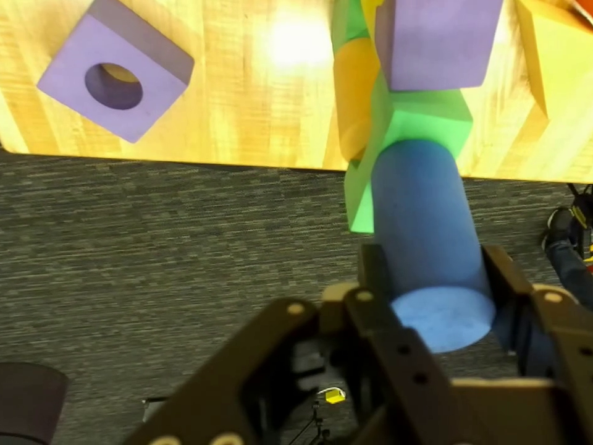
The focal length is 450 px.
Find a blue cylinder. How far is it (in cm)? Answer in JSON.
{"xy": [424, 227], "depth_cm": 15.8}
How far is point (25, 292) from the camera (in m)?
2.474
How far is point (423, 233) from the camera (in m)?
0.156
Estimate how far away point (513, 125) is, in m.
0.438
